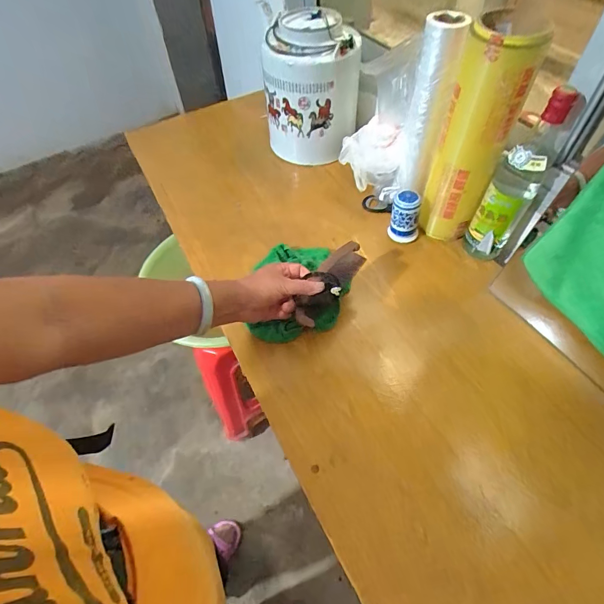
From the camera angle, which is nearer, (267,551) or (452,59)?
(452,59)

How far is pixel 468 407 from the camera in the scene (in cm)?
48.8

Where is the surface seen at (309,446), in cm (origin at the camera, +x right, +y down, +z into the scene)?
(1.0, 18.2, 48.1)

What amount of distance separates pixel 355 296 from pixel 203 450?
0.944 m

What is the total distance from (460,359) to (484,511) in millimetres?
184

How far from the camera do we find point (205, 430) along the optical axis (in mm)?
1337

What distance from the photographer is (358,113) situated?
0.711m

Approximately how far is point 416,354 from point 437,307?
0.091m

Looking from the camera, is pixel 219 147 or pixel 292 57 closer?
pixel 292 57

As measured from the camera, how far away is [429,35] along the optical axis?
48.2cm

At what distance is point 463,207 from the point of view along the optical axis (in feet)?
1.963

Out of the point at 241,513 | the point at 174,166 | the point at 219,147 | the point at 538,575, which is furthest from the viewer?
the point at 241,513

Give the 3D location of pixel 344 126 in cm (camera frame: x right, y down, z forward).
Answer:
(8.1, -33.5, 72.8)

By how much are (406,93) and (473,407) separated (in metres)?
0.449

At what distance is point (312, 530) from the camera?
1.195 metres

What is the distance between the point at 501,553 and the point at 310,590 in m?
0.869

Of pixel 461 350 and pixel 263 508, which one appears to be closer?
pixel 461 350

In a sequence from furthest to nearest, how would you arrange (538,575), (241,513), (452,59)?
1. (241,513)
2. (452,59)
3. (538,575)

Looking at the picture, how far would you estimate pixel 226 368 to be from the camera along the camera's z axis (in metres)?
0.983

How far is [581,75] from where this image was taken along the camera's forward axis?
439mm

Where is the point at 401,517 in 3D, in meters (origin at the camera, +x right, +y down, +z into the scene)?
(0.114, 0.247, 0.437)

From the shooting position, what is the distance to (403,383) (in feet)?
1.693
